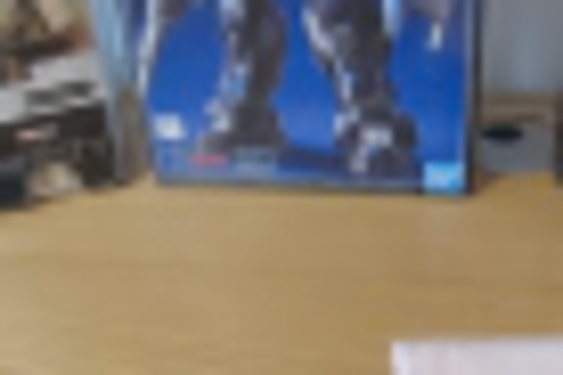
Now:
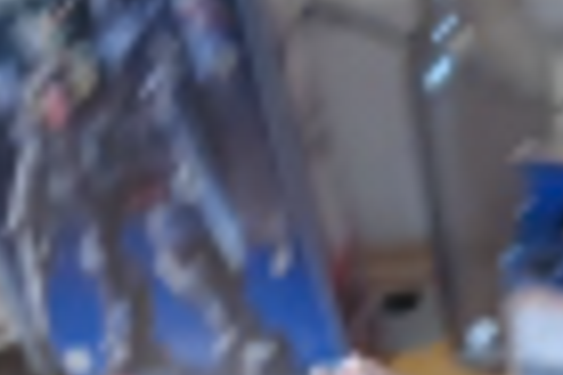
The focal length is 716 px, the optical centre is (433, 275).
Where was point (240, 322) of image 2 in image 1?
[367, 101]
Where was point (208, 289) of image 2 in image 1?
[345, 59]
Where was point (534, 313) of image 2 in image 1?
out of view
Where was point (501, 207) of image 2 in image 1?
out of view
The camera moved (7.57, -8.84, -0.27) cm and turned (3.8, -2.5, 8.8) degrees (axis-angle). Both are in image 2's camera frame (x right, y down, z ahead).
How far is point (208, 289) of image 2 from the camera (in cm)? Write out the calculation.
In image 1: (345, 59)
Lens distortion: too large to triangulate
Estimated depth ≈ 36.5 cm
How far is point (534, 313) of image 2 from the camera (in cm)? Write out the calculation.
In image 1: out of view, so can't triangulate
Estimated depth ≈ 32.4 cm
